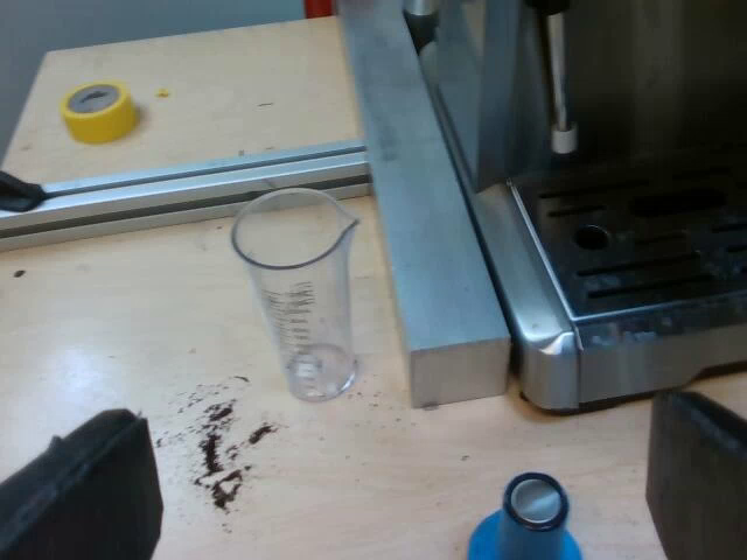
**need width of the yellow tape roll seen at (99, 111)
A) 4.8 in B) 2.2 in C) 10.5 in**
B

**Which is nearer in depth, the yellow tape roll seen at (99, 111) or the steel bar seen at (420, 210)?
A) the steel bar B) the yellow tape roll**
A

**What's the distance from my viewpoint to the aluminium rail seen at (175, 187)?
A) 6.7 in B) 13.6 in C) 19.5 in D) 9.5 in**
C

**Tell me the distance from the viewpoint to the espresso machine seen at (607, 175).
A) 16.4 in B) 30.2 in**
A

